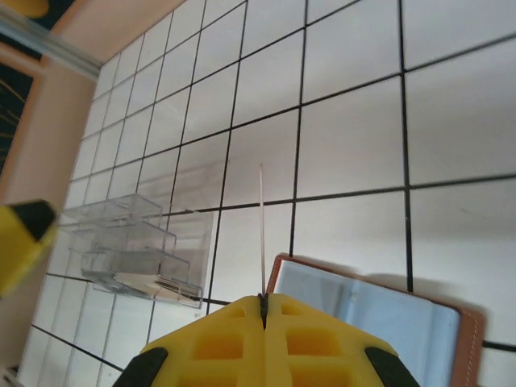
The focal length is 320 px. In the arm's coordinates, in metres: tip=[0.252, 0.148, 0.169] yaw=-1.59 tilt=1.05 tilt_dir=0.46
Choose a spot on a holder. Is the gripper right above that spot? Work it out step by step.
Holder: pixel (378, 314)
Where the gripper would land: (416, 322)
Error right in the image ~ -0.023 m
Error up in the image ~ 0.007 m
Image right, in the arm's axes = (cos(yaw), sin(yaw)) = (cos(-1.59), sin(-1.59)) = (-0.019, -1.000)
Image up, in the arm's axes = (-sin(yaw), cos(yaw)) = (1.000, -0.019)
Move = error right * image right + error up * image up = -0.023 * (-0.019, -1.000) + 0.007 * (1.000, -0.019) = (0.007, 0.023) m
Target = tip + move = (0.252, 0.148) + (0.007, 0.023) = (0.259, 0.171) m
Distance to move = sqrt(0.007**2 + 0.023**2) = 0.024 m
Lined up (within 0.02 m)? 0.024 >= 0.02, so no
